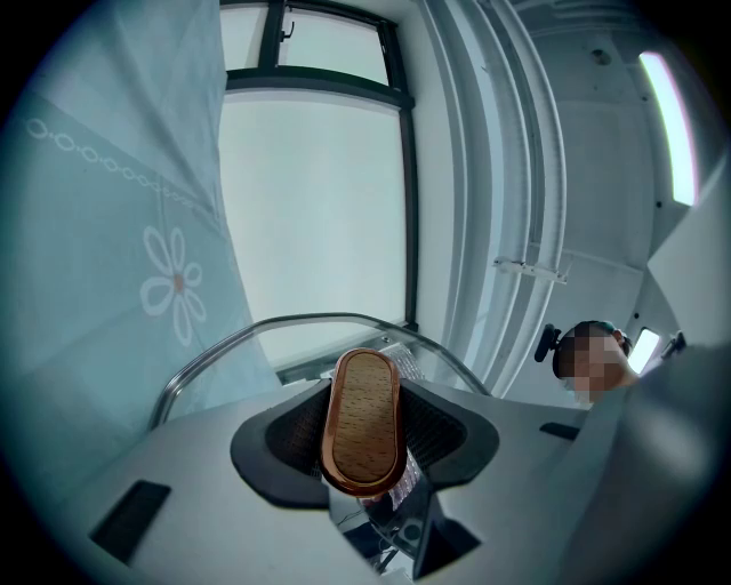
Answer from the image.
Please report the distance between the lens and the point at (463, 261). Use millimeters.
1033
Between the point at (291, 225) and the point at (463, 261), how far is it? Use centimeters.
105.5
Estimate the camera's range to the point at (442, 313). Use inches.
43.3
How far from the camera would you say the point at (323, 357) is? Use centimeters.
107.8
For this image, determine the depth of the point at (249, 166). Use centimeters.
64.2
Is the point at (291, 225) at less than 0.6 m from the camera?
No
